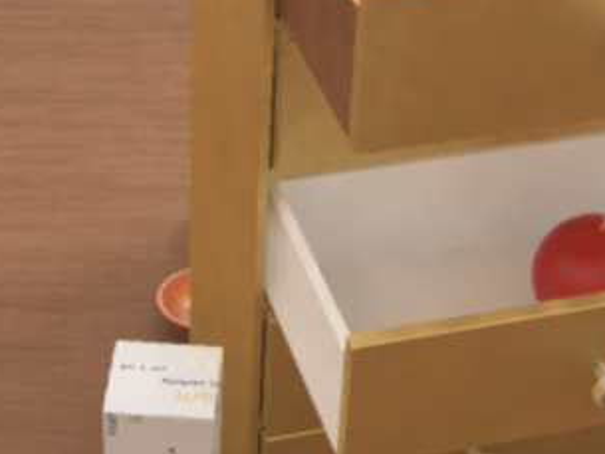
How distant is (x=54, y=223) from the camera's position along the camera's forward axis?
5.332ft

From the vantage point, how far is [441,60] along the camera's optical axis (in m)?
0.921

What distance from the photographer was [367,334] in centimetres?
101.4

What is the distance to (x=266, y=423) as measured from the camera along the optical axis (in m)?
1.251

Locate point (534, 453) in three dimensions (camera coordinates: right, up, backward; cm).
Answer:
(17.9, -17.5, -135.5)

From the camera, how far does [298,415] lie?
49.33 inches

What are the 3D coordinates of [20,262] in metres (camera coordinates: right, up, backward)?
(-0.255, -0.032, -1.578)

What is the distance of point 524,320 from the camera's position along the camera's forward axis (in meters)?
1.032

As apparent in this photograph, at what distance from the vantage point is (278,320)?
1178 millimetres

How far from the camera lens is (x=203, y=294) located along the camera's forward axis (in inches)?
53.56

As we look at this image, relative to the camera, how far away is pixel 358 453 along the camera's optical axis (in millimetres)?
1061

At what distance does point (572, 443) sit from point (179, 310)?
370mm

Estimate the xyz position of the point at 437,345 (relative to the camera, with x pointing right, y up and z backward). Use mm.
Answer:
(79, -70, -1024)
